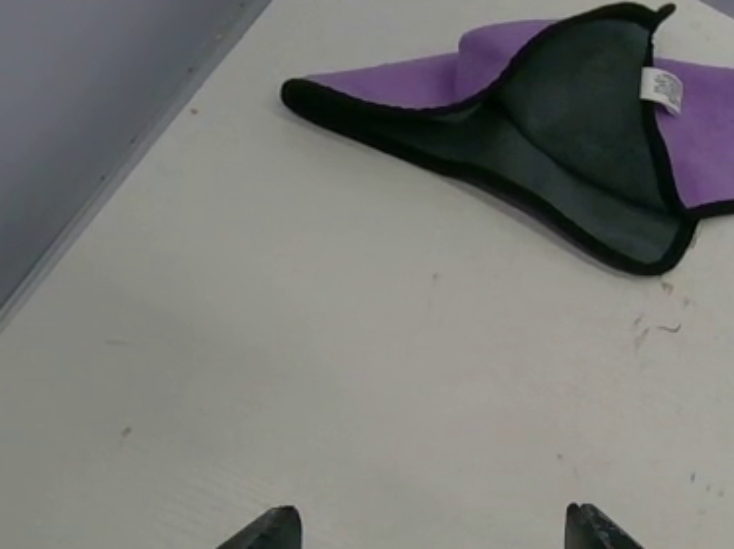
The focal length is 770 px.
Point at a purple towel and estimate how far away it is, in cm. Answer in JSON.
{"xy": [532, 115], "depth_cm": 46.6}
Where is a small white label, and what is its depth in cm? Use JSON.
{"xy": [658, 87], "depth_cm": 49.2}
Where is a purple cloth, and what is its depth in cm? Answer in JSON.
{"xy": [733, 144], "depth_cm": 50.7}
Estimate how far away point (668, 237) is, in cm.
47.6
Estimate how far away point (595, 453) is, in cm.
42.3
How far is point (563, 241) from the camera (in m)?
0.467
